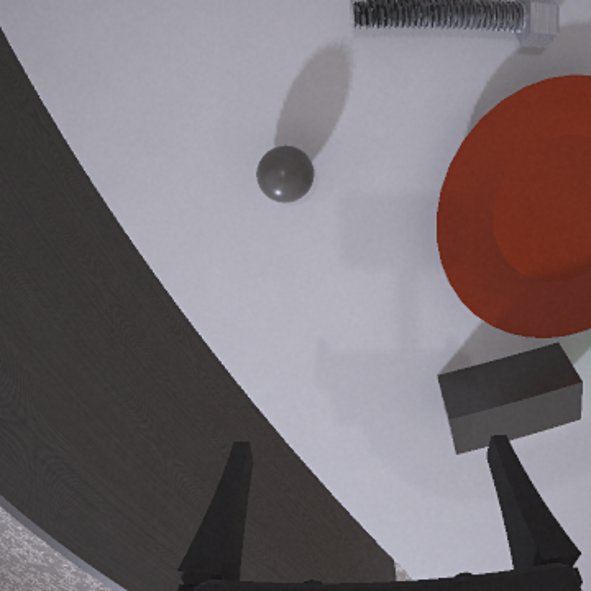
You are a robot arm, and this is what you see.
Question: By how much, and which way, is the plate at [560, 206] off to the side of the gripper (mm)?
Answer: Approximately 147 mm right.

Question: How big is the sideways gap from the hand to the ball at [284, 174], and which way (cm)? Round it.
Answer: I'd say 4 cm left.

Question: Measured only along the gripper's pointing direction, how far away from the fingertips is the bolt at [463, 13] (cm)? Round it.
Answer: Still 18 cm.

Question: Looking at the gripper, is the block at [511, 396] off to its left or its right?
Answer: The answer is right.

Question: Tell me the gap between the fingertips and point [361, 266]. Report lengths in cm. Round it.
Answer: The gap is 20 cm.

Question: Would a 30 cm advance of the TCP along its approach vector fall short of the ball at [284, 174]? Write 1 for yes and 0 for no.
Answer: 0

